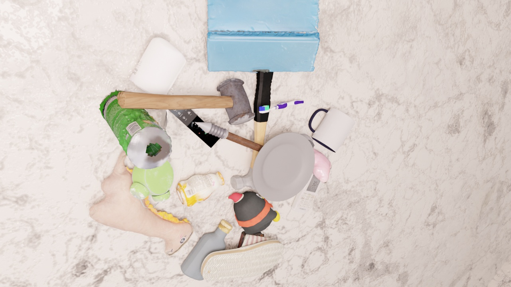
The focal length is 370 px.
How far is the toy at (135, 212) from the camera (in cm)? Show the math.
Opposite edges: (104, 179), (174, 253)
Physical size parallel to the image plane ≈ 22.7 cm
Size in the image = sqrt((174 - 104)^2 + (253 - 179)^2) = 102 px
Distance from the camera = focal length * physical size / size in the image = 370 * 22.7 / 102 = 82.3 cm
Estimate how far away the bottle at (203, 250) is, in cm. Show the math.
Opposite edges: (227, 222), (188, 277)
Physical size parallel to the image plane ≈ 17.4 cm
Size in the image = sqrt((227 - 188)^2 + (277 - 222)^2) = 67 px
Distance from the camera = focal length * physical size / size in the image = 370 * 17.4 / 67 = 96.1 cm
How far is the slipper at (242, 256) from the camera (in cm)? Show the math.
Opposite edges: (203, 260), (283, 251)
Physical size parallel to the image plane ≈ 21.4 cm
Size in the image = sqrt((283 - 203)^2 + (260 - 251)^2) = 81 px
Distance from the camera = focal length * physical size / size in the image = 370 * 21.4 / 81 = 97.8 cm
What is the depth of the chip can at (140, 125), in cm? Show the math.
Opposite edges: (107, 95), (162, 164)
Physical size parallel to the image plane ≈ 15.6 cm
Size in the image = sqrt((162 - 107)^2 + (164 - 95)^2) = 88 px
Distance from the camera = focal length * physical size / size in the image = 370 * 15.6 / 88 = 65.6 cm
